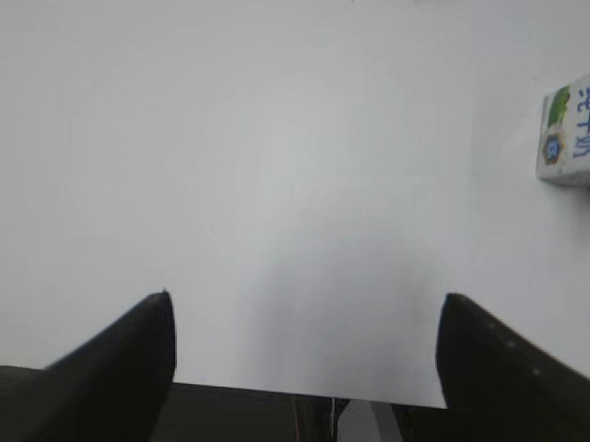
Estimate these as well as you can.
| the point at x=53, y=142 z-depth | 318 mm |
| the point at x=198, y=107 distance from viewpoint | 319 mm |
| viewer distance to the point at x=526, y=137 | 310 mm |
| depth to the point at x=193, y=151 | 315 mm |
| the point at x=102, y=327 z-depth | 301 mm |
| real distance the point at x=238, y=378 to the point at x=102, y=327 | 96 mm |
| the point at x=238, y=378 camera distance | 296 mm |
